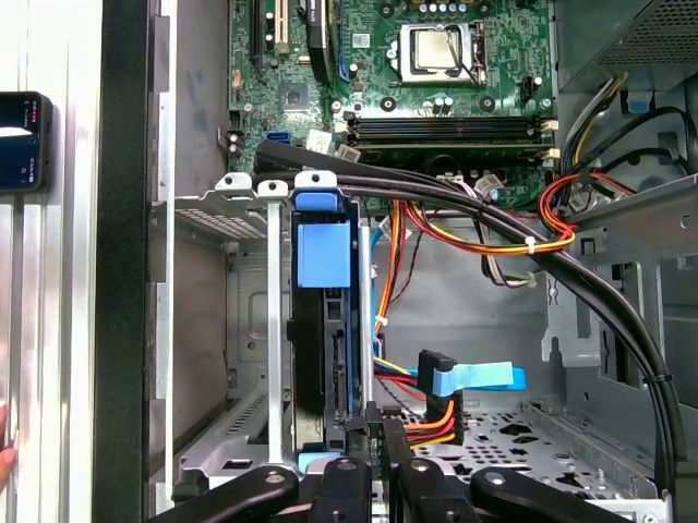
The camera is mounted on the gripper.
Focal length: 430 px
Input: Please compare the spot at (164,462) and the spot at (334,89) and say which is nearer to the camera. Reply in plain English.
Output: The spot at (164,462) is closer to the camera.
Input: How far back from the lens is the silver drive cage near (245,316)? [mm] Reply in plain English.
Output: The silver drive cage near (245,316) sits about 330 millimeters away.
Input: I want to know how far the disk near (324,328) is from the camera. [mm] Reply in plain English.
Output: The disk near (324,328) sits about 179 millimeters away.
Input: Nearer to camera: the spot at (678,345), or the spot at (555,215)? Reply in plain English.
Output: Should be the spot at (678,345).
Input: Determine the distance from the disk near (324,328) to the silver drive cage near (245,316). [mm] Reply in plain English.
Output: It's about 166 millimeters.
